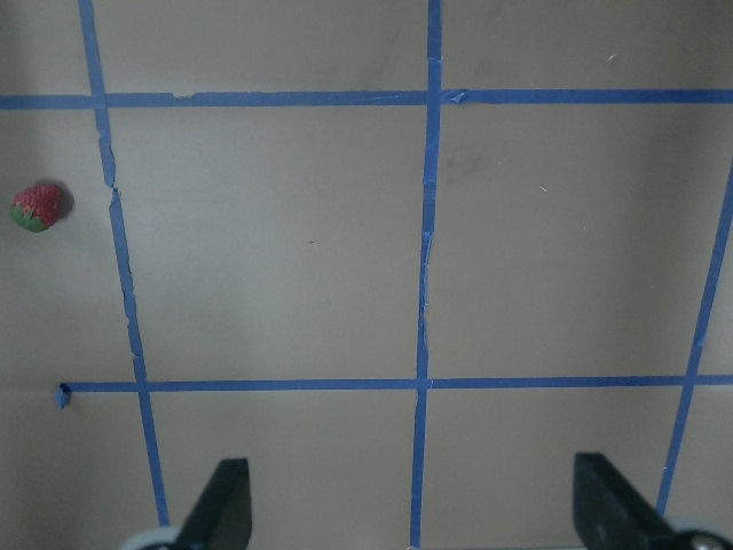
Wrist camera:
Input: Say whether the arm needs to shift left or right to align with the red strawberry.
[A] left
[B] right
Output: A
Input: In gripper-forward terms, how far away is the red strawberry from the tips?
[A] 47.5 centimetres
[B] 22.9 centimetres
[C] 11.0 centimetres
Output: B
Input: wrist camera vertical offset from the gripper axis to the red strawberry
[A] down: 8.3 centimetres
[B] up: 8.3 centimetres
Output: B
